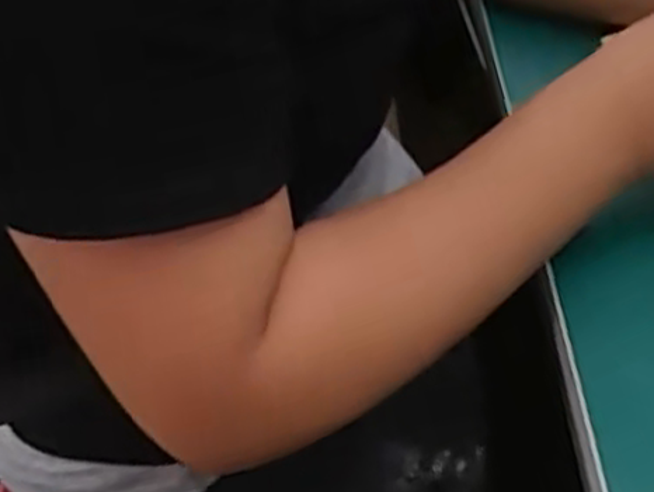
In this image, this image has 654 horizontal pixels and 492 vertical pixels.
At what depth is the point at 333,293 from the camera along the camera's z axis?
386mm

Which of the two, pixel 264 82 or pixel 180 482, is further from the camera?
pixel 180 482

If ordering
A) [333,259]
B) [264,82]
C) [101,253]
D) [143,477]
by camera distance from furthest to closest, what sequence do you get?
[143,477] > [264,82] > [333,259] > [101,253]

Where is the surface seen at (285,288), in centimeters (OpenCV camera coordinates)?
(-1.6, 1.6, 38.0)

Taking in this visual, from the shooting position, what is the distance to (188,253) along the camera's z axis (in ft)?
1.164

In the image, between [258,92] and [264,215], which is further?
[258,92]

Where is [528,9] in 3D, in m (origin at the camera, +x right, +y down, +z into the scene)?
(0.141, -0.166, 0.669)

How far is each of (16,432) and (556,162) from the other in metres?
0.307

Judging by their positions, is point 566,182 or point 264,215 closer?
point 264,215

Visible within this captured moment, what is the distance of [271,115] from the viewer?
463mm

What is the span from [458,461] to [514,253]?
16.6 centimetres

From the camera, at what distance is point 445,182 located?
1.369 feet

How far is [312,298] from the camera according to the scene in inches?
15.05

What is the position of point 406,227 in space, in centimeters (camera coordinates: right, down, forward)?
(3.2, -0.8, 40.1)

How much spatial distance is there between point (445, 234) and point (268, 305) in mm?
80

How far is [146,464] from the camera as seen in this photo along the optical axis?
491 millimetres

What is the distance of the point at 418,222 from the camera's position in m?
0.403

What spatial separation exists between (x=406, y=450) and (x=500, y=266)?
0.159 meters

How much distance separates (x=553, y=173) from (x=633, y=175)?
0.039 metres

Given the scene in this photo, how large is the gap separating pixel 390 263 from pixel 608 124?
0.112 metres

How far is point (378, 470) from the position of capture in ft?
1.741

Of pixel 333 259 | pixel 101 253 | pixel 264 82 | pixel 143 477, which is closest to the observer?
pixel 101 253

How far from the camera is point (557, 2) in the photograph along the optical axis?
674 millimetres
